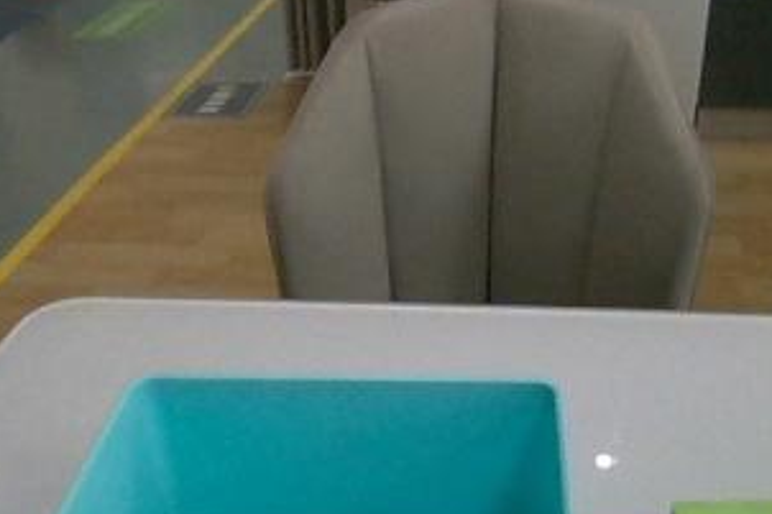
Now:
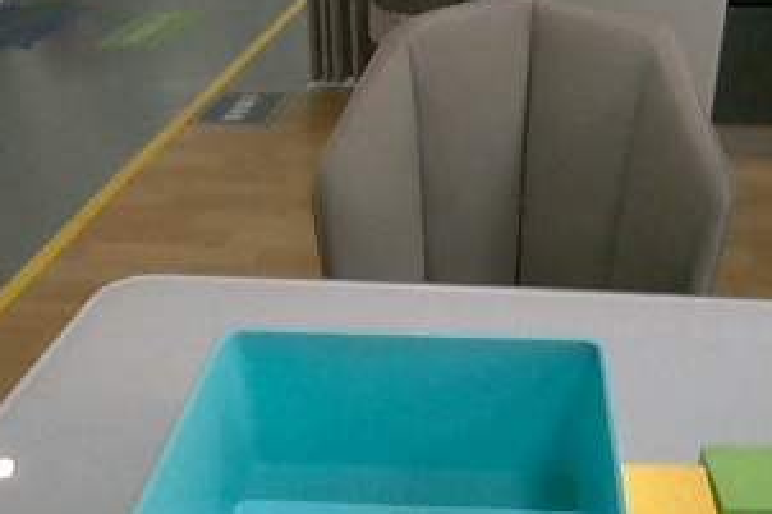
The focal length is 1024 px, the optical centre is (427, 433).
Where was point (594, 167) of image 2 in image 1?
[564, 170]
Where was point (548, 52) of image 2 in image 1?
[515, 44]
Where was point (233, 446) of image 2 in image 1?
[150, 505]
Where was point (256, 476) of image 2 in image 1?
out of view
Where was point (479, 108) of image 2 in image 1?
[439, 108]
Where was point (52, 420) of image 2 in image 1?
out of view
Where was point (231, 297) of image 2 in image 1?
[171, 321]
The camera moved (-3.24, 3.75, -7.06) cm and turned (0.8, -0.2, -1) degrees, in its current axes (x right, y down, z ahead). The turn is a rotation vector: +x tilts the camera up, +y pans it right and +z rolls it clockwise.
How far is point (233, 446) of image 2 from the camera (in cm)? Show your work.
In image 1: (150, 505)
Lens distortion: small
Without the rotation = (150, 505) rotated by (-0.8, 0.2, 1) degrees = (152, 514)
Parallax in x = 152 − 233 = -81 px
Pixels from centre = 152 − 427 = -275 px
Depth = (focal length × move right − pixels from centre × move ahead) / parallax = (1024 × (-3.24) − (-275) × (-7.06)) / (-81) = (-3317.76 − 1941.5) / (-81) = -5259.26 / (-81) = 64.9 cm
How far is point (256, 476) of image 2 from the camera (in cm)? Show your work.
In image 1: out of view, so can't triangulate
Depth by eye ≈ 67.0 cm
